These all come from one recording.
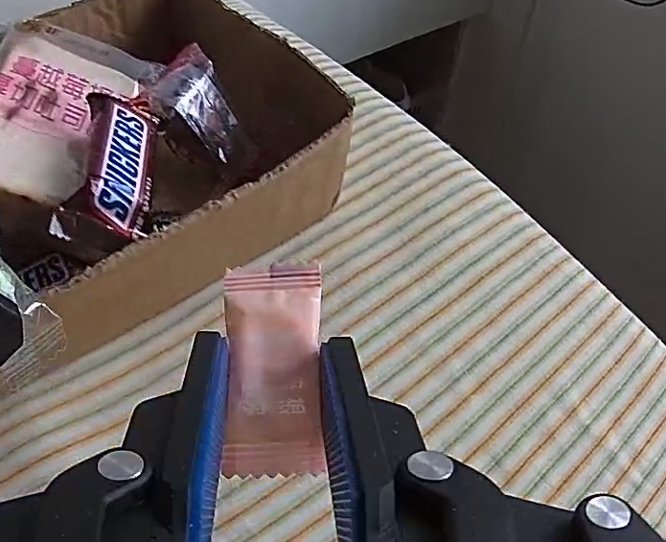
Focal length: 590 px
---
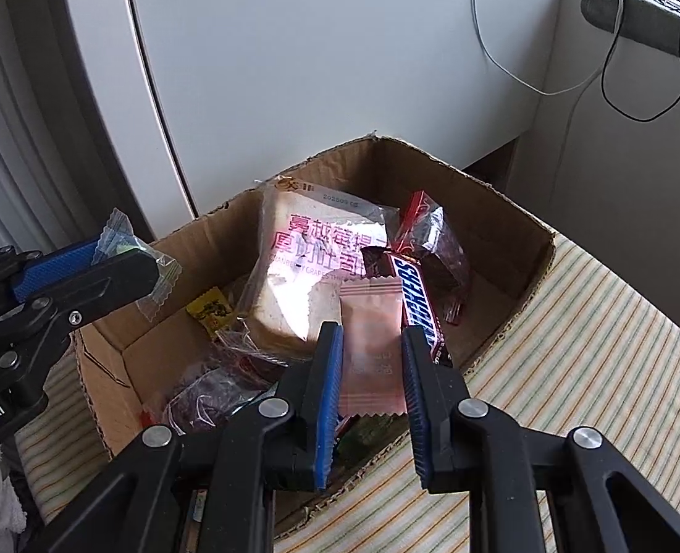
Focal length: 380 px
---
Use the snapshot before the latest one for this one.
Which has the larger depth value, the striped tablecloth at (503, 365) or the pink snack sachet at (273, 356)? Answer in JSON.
{"result": "striped tablecloth"}
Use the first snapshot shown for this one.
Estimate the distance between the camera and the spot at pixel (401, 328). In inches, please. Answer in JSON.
{"result_in": 10.0}
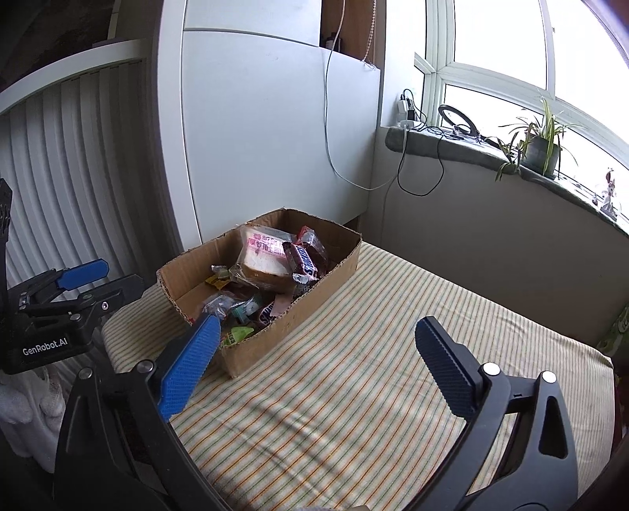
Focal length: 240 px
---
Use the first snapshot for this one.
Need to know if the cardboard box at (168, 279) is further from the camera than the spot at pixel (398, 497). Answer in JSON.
{"result": true}
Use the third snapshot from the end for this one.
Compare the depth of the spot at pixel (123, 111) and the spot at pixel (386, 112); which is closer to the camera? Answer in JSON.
{"result": "spot at pixel (123, 111)"}
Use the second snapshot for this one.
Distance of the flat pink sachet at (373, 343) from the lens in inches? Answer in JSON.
{"result_in": 4.8}
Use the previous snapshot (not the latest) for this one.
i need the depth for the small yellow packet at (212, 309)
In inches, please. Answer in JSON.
{"result_in": 9.3}
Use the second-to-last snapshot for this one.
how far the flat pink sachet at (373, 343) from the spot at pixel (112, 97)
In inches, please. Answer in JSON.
{"result_in": 8.5}
